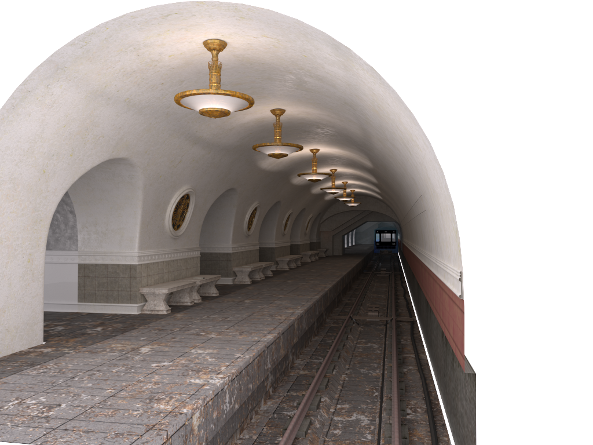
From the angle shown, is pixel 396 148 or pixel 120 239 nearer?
pixel 396 148

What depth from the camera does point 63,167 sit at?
7306 millimetres

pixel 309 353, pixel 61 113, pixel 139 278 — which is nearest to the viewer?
pixel 61 113

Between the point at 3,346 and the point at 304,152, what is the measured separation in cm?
1022

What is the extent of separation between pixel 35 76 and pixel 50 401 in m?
3.50

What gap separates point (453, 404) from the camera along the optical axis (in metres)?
6.51

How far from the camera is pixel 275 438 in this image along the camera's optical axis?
21.5 feet

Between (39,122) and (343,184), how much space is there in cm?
2007

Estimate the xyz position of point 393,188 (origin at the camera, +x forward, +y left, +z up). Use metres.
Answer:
(15.90, -3.00, 1.05)

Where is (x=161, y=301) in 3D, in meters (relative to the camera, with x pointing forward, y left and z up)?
(10.14, 2.66, -1.55)

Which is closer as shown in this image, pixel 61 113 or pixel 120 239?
pixel 61 113

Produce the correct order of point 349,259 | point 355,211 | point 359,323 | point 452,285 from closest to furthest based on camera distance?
1. point 452,285
2. point 359,323
3. point 349,259
4. point 355,211

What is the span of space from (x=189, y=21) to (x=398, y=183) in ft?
25.8

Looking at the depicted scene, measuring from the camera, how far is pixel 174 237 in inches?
457

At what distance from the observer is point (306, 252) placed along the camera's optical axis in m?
27.8

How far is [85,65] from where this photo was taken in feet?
20.2

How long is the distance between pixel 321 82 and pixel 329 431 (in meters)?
4.92

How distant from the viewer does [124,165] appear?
30.0 feet

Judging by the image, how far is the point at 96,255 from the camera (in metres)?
10.2

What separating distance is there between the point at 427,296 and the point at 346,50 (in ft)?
19.5

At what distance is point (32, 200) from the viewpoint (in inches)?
275

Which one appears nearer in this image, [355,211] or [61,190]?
[61,190]

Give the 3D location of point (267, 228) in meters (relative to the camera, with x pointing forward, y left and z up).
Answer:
(21.93, 1.25, -0.23)
